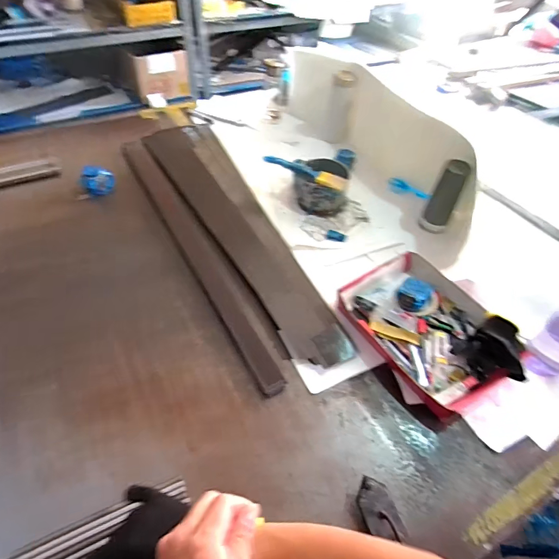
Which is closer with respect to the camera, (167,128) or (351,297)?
(351,297)

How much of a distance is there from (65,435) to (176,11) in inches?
74.60

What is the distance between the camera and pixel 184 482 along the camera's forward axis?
0.585 meters

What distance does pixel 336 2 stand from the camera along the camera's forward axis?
2.134 m

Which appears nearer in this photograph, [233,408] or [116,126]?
[233,408]

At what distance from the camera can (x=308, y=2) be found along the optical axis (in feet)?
6.859

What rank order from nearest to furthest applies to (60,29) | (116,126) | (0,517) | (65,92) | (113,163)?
(0,517) < (113,163) < (116,126) < (60,29) < (65,92)

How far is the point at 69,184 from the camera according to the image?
1081 mm

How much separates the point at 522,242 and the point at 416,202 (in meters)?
0.420

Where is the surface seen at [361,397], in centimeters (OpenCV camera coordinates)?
(15.0, 21.5, 69.9)

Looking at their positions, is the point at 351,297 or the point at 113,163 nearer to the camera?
the point at 351,297

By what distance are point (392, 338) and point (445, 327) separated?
121 millimetres

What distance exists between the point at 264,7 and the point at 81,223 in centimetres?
172.5

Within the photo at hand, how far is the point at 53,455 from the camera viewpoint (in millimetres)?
604

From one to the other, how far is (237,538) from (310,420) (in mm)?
357

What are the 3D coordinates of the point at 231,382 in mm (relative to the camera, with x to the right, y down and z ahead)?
(-88, 188, 697)

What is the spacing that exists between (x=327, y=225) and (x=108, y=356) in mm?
581

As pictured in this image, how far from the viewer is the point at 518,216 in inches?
45.14

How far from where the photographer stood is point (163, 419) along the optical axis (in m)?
0.655

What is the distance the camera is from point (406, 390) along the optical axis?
27.62 inches

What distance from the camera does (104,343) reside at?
0.747 metres

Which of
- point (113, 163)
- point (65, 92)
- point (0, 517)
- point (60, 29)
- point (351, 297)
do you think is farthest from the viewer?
point (65, 92)

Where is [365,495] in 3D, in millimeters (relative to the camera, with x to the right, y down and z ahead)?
(126, 316, 561)
